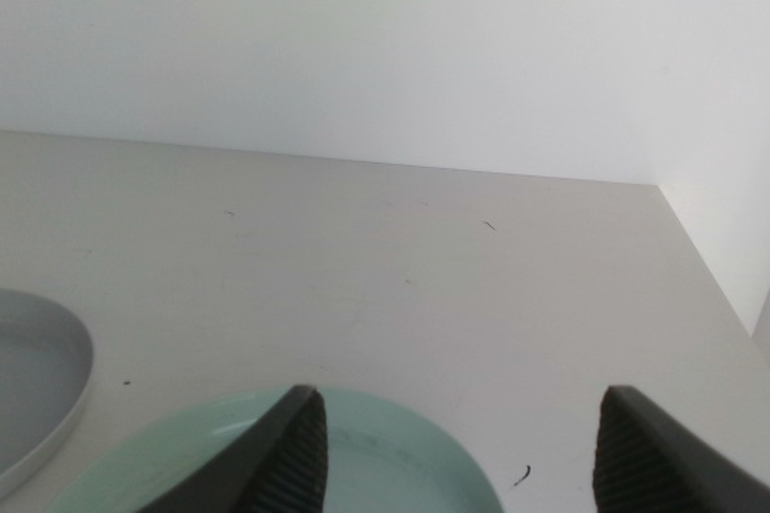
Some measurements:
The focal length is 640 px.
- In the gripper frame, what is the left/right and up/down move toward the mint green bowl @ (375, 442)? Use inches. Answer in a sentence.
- Before approaching the mint green bowl @ (375, 442), the arm must first move 1.4 inches to the left and 5.0 inches down.
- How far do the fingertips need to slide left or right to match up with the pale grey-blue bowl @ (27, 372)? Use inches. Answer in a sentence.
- Lining my fingers up with the pale grey-blue bowl @ (27, 372) takes a sideways move of 8.9 inches to the left.
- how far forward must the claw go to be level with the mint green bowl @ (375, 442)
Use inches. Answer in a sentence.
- Moving straight along its axis, the tool tip reaches the level of the mint green bowl @ (375, 442) after 6.6 inches.
